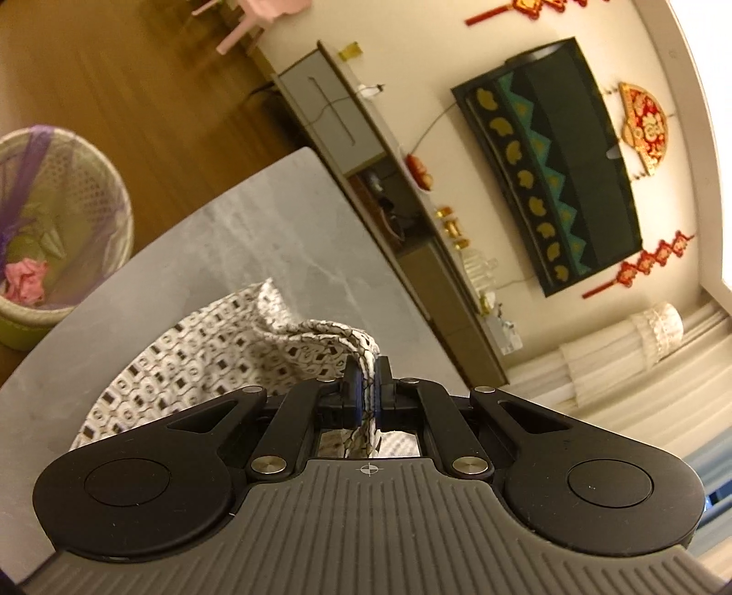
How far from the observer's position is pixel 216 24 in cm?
135.8

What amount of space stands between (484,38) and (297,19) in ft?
3.511

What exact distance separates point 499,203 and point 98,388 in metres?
2.135

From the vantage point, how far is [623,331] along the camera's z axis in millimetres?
1956

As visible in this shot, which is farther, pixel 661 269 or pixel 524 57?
pixel 661 269

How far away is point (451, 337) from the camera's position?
2.063 m

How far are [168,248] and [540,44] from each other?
214.5 cm

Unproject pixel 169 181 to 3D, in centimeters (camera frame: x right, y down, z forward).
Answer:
(-58.5, -31.2, 83.2)

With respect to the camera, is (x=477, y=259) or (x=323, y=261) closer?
(x=323, y=261)

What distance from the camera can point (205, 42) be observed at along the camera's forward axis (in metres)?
1.213

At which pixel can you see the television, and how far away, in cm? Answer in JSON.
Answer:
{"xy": [562, 160], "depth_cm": 167.8}

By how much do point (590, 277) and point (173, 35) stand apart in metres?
2.894

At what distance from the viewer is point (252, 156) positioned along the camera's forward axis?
128.5 cm

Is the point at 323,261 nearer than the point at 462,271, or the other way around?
the point at 323,261

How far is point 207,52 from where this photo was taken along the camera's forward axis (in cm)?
120.5

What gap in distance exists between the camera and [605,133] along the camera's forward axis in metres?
1.543

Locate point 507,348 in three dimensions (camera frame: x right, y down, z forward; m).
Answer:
(1.002, 0.440, 2.376)

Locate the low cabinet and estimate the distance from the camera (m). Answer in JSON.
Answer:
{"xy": [366, 192], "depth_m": 1.751}

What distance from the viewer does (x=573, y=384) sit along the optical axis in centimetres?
204.5
